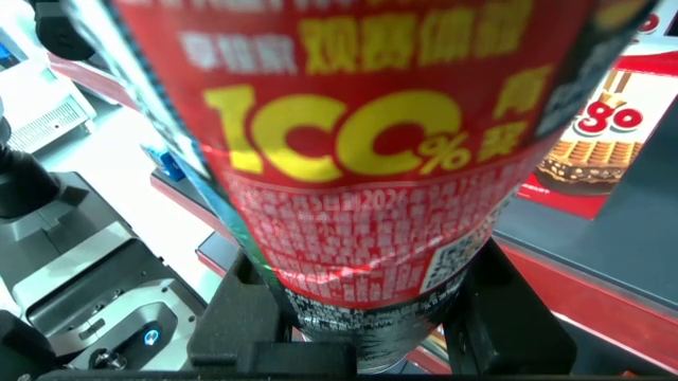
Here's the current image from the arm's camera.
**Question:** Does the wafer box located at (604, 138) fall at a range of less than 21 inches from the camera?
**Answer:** Yes

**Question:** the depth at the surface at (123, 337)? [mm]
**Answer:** Close to 385 millimeters.

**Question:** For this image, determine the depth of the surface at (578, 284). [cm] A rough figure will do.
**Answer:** 25 centimeters or so.

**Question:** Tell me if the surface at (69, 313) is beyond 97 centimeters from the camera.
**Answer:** No

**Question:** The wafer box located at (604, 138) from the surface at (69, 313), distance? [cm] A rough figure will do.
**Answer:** roughly 56 centimeters

